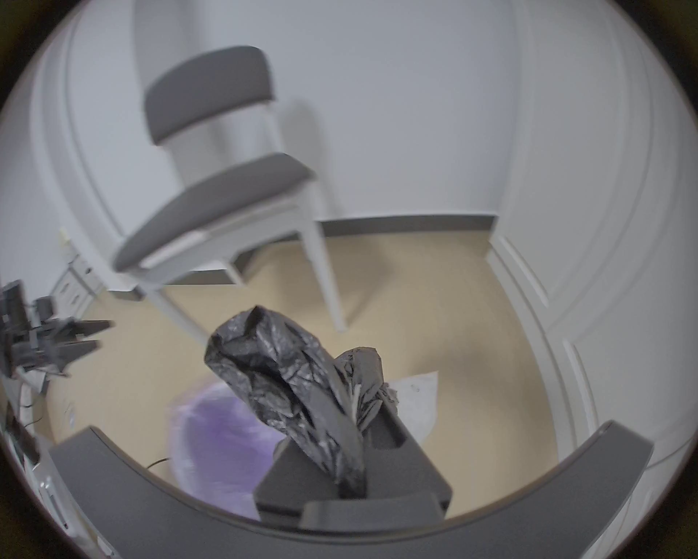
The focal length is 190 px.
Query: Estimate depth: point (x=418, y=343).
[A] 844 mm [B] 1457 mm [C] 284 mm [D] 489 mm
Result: D
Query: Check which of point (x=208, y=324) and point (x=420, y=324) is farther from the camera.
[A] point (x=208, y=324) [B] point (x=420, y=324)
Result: A
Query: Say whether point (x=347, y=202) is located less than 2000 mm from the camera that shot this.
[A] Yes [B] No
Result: A
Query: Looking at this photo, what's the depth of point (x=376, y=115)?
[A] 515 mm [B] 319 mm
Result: A
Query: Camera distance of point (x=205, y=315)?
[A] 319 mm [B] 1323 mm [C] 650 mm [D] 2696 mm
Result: C
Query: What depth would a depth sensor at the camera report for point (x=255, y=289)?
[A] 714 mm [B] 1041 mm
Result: A
